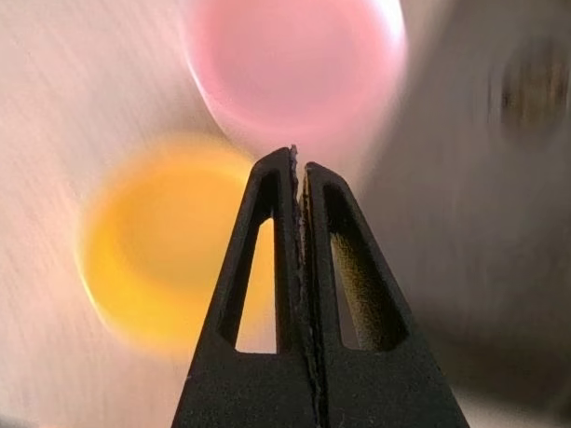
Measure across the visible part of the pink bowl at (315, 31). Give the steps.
Physical size ~ 14.3 cm
Opposite edges: (185, 31), (404, 31)
Size in the image = 404 - 185 = 219 px
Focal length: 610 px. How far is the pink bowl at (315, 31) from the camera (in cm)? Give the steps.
Distance = focal length * physical size / size in the image = 610 * 14.3 / 219 = 39.8 cm
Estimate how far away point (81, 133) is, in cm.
36.8
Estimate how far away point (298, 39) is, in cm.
38.3
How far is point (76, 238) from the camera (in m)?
0.379
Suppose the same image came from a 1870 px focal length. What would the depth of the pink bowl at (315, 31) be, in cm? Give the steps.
Distance = focal length * physical size / size in the image = 1870 * 14.3 / 219 = 122.1 cm
